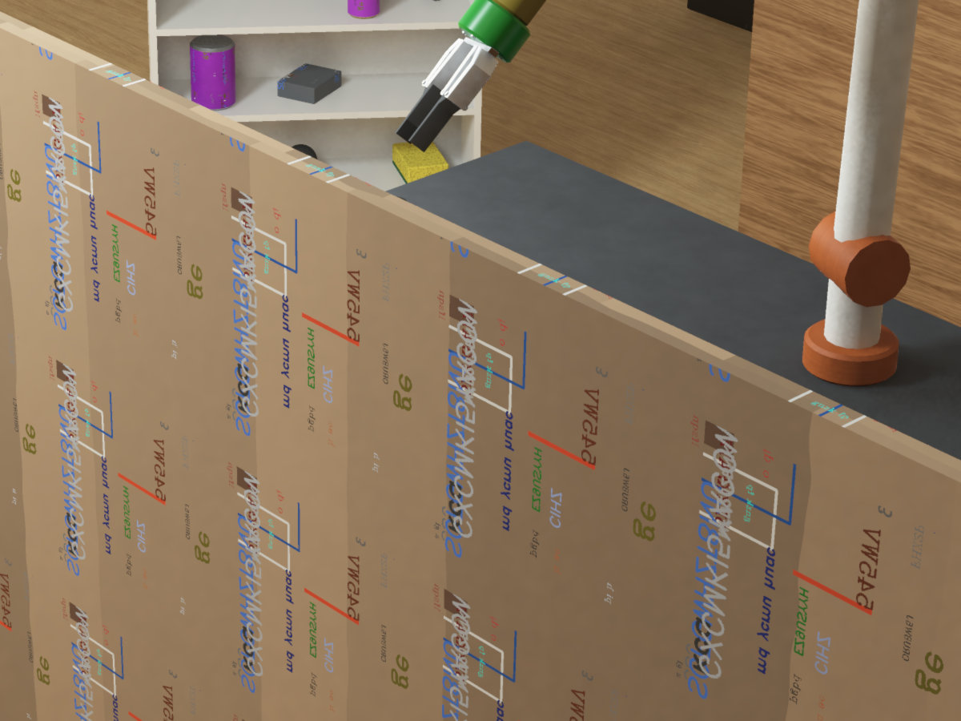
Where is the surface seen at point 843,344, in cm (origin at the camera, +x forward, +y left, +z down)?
(287.9, -37.1, -1.6)

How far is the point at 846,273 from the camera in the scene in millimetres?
2815

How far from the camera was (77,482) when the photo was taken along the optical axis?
2.258 m

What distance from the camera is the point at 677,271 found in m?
3.112

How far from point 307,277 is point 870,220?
1.012 metres

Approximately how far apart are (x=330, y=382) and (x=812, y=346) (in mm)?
1027

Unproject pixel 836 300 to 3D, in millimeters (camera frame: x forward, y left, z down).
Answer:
(2865, -361, -61)

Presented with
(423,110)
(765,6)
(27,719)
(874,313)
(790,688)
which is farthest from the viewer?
(765,6)

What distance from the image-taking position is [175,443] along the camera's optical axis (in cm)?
213.2

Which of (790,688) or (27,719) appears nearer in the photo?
(790,688)

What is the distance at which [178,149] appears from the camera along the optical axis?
6.590ft

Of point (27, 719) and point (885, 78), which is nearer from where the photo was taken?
point (27, 719)

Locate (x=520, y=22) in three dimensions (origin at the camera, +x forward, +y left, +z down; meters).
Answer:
(2.591, -0.036, -0.311)

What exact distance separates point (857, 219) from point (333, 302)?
101.1 cm

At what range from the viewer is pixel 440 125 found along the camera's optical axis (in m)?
2.587

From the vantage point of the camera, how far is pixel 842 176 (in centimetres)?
281.4

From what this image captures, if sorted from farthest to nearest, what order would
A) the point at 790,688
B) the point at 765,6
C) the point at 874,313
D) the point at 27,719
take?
the point at 765,6 > the point at 874,313 > the point at 27,719 > the point at 790,688

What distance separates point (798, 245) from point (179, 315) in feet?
9.381

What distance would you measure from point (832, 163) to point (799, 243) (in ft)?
0.584

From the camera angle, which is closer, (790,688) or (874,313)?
(790,688)

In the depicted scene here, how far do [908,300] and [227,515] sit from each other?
8.950 feet

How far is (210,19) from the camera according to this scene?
4.609 m

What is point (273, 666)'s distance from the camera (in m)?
2.128
